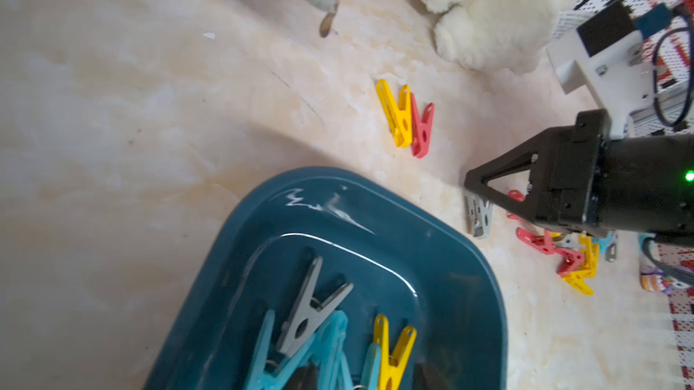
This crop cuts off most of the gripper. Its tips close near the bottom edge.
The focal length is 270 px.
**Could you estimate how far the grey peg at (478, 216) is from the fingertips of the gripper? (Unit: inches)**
8.0

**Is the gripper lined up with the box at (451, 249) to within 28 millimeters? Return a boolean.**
False

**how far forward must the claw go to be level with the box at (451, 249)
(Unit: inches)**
2.9

